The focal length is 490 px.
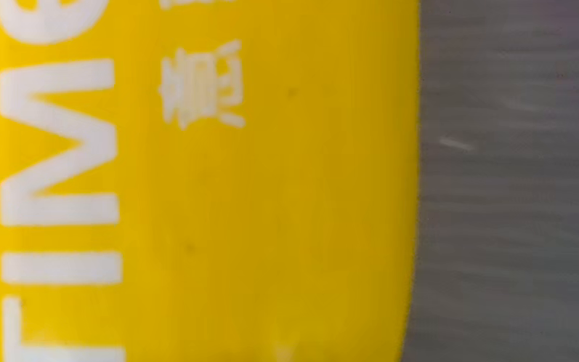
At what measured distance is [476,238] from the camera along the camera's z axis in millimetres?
81

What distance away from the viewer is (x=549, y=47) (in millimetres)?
79

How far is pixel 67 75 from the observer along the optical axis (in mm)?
57

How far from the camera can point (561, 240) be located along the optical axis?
0.08 m

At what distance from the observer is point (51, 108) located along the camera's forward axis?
0.188ft

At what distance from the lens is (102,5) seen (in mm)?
57

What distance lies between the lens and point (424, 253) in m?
0.08

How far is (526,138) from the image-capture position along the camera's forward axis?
80mm

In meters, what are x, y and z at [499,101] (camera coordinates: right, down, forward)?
(0.029, -0.011, 0.079)

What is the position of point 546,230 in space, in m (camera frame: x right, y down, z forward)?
(0.036, 0.006, 0.081)
